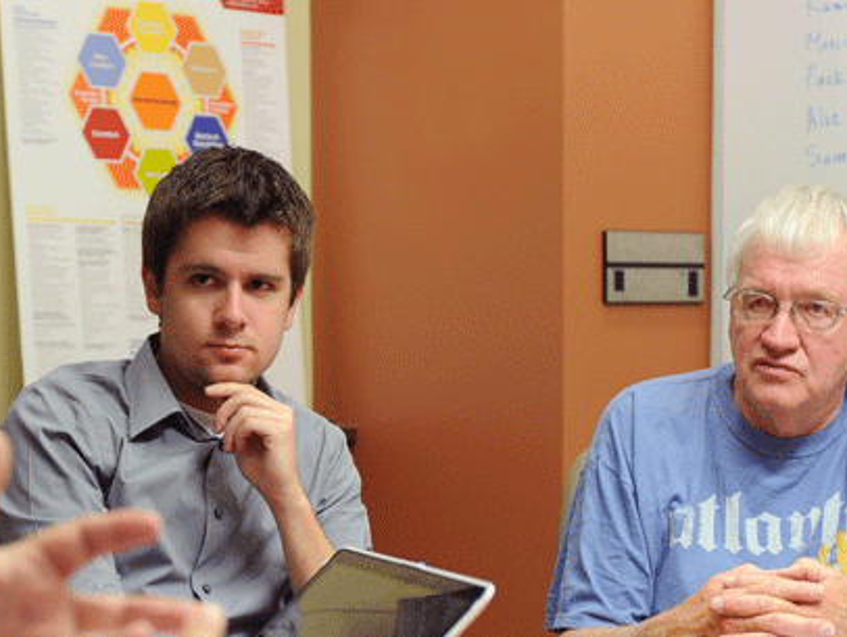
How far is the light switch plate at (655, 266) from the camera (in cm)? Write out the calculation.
Endpoints: (602, 266), (706, 266)
Physical size ≈ 21.4 cm
Apparent size = 706 - 602 = 104 px
Focal length ≈ 1270 px
Distance = focal length * physical size / apparent size = 1270 * 21.4 / 104 = 261.3 cm
